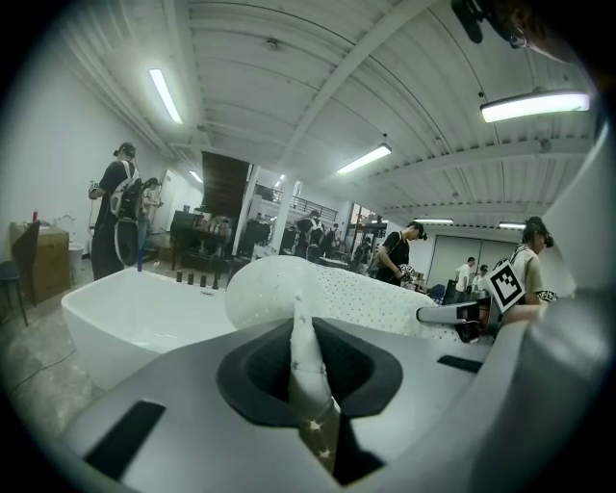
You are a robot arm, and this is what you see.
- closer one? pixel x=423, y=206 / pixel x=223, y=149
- Pretty sure it's pixel x=223, y=149.
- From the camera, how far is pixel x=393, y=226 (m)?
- The camera is 4.23 m from pixel x=393, y=226.
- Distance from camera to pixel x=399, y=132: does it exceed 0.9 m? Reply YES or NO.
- YES
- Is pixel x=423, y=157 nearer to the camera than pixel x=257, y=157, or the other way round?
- It looks like pixel x=423, y=157 is nearer.
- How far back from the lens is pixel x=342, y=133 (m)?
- Somewhere near 1.87 m.
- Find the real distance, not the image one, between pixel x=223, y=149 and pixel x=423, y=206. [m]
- About 5.29 m, straight-line.
